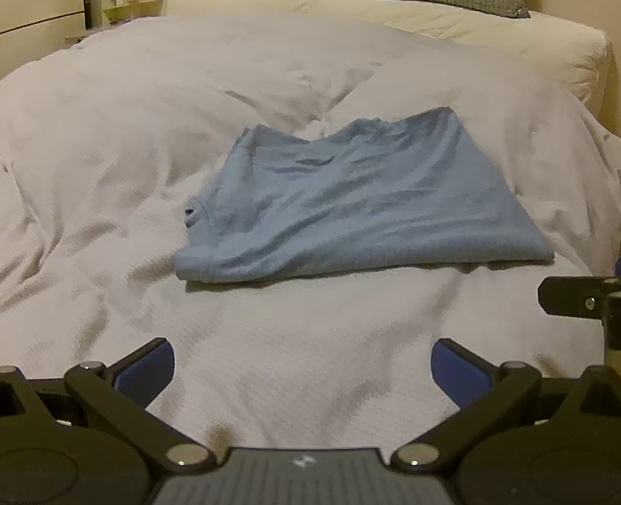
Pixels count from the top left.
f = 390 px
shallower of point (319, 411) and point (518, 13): point (319, 411)
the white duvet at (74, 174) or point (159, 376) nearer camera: point (159, 376)
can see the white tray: No
